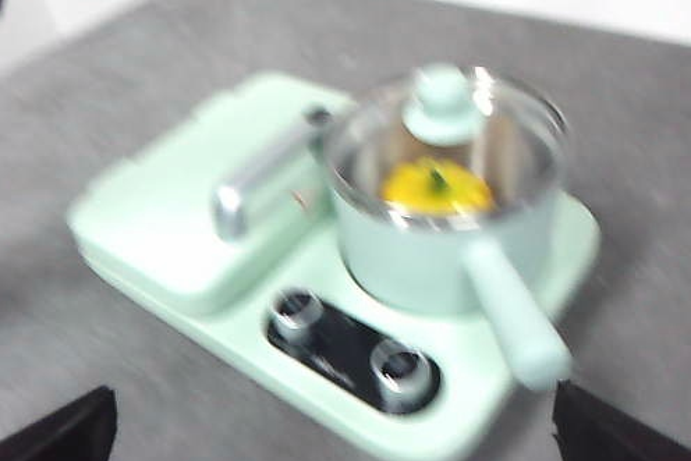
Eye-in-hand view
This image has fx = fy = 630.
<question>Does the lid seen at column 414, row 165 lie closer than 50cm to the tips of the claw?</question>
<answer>yes</answer>
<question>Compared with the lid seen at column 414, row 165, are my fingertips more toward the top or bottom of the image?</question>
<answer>bottom</answer>
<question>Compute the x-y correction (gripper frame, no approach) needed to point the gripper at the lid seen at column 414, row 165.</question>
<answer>5.9cm to the right / 3.4cm down</answer>
